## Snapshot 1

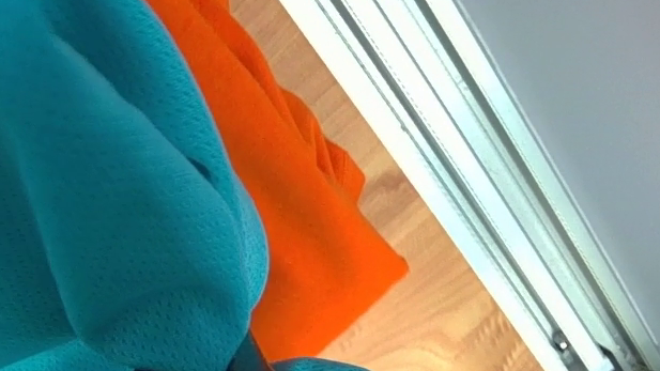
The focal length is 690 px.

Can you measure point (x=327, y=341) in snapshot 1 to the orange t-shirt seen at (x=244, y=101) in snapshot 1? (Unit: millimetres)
92 mm
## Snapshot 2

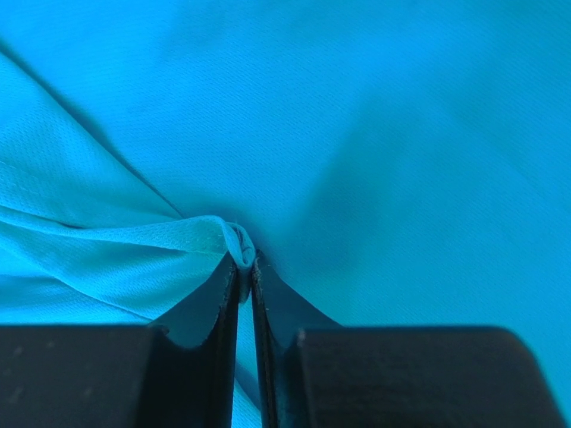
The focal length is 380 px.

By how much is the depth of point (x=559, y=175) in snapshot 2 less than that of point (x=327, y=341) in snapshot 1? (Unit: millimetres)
106 mm
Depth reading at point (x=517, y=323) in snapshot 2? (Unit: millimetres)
141 mm
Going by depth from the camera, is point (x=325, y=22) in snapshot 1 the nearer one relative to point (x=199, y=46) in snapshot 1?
no
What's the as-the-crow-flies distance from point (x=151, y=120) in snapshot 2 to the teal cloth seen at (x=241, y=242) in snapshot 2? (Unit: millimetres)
59 mm
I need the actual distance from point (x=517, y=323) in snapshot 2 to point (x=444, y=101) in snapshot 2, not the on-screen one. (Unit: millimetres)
81 mm
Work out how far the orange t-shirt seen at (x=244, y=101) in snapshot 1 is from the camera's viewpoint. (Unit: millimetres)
187 mm
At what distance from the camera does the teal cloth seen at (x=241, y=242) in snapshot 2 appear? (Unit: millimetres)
145 mm
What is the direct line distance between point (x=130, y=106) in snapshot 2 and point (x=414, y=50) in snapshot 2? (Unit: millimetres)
104 mm
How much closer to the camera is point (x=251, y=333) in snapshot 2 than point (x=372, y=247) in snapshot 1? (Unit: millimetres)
74 mm
